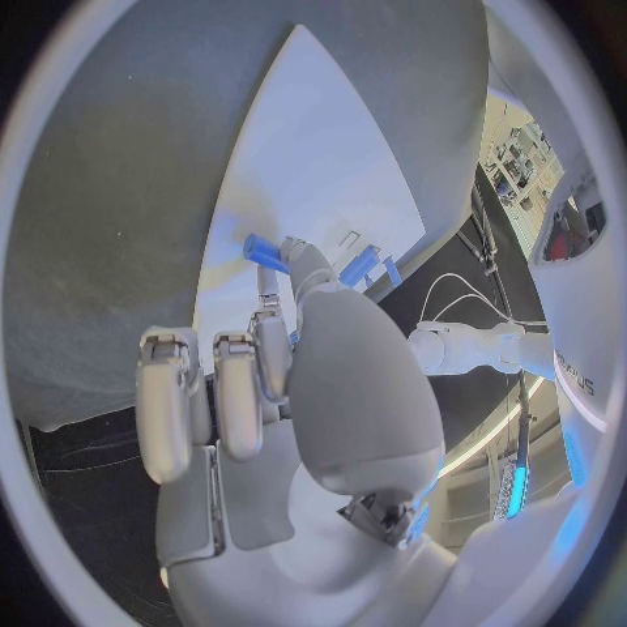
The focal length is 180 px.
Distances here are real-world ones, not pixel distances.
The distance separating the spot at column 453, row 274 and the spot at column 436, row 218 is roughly 45 centimeters.
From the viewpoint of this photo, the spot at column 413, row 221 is 24 centimeters away.
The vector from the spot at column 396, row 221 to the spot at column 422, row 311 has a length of 63 centimeters.
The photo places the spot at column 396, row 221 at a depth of 21 centimeters.
